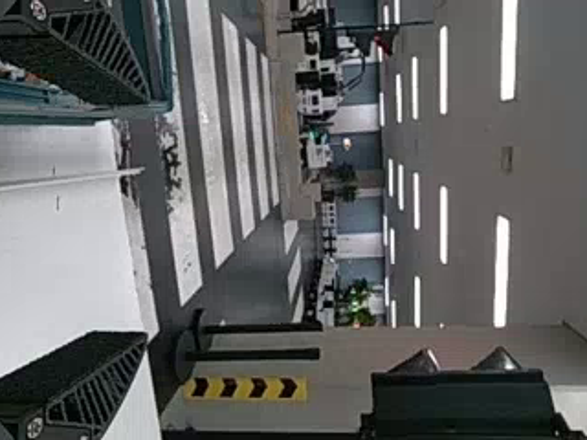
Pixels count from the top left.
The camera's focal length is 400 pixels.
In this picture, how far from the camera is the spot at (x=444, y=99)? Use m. 5.96
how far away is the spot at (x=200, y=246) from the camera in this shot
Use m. 2.97
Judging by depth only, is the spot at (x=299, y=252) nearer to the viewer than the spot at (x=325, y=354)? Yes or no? no
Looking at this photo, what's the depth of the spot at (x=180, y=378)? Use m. 2.46
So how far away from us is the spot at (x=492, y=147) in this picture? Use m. 4.21
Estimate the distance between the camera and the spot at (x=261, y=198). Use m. 5.17
